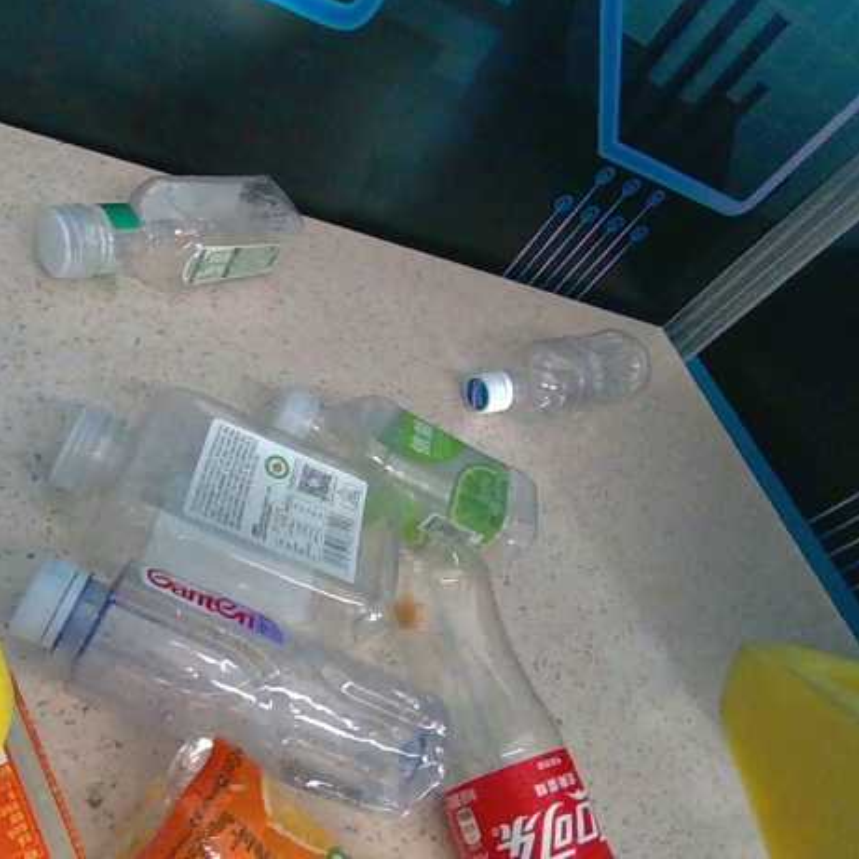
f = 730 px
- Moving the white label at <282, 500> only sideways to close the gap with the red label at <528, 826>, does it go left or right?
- Right.
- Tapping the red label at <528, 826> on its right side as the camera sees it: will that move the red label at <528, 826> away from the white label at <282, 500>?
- No.
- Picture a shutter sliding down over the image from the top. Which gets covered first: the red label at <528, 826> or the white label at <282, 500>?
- The white label.
